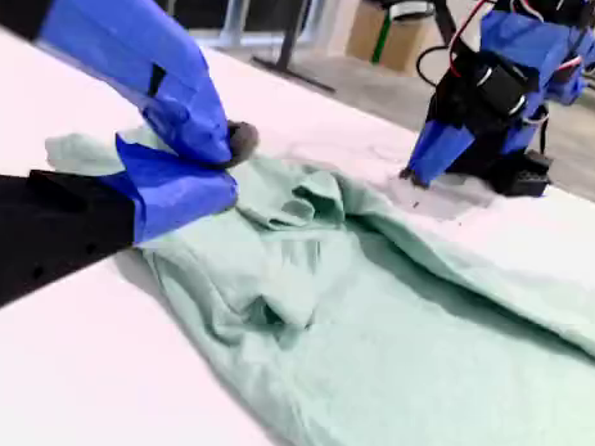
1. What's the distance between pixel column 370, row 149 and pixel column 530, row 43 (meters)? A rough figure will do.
About 0.12m, straight-line.
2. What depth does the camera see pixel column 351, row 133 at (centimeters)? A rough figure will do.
Roughly 39cm.
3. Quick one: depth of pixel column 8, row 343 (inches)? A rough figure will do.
Roughly 7in.
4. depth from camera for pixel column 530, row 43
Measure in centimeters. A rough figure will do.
Maybe 28cm.
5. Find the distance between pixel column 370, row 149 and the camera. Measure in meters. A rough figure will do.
That's 0.36m.
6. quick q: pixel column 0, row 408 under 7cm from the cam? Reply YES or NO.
NO.
